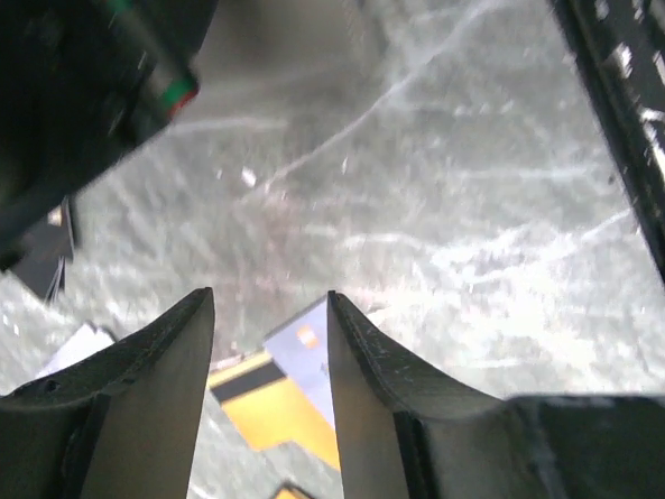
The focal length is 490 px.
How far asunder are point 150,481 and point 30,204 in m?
0.084

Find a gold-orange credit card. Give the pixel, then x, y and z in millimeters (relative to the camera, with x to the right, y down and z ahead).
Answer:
(275, 405), at (-33, 87, 270)

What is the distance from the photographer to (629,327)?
0.650 feet

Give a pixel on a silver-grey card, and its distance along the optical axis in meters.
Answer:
(306, 349), 0.247 meters

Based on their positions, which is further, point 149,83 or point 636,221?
point 636,221

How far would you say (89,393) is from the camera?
0.225ft

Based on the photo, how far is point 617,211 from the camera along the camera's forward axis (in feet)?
0.603

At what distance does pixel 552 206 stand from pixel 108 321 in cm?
25.0

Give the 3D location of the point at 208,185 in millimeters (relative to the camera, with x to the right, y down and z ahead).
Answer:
(-61, -31, 231)

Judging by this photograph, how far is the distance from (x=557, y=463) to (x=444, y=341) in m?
0.198

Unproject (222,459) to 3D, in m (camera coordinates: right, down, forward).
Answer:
(-0.070, 0.133, 0.302)

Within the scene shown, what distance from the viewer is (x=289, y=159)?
0.213 meters

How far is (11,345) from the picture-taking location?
330 millimetres

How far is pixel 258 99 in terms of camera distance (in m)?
0.207

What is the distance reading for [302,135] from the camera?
0.207 metres

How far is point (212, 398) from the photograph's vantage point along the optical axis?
0.934ft

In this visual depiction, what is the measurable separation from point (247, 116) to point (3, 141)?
123mm

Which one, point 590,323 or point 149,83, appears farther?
point 590,323

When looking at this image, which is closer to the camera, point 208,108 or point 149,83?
point 149,83
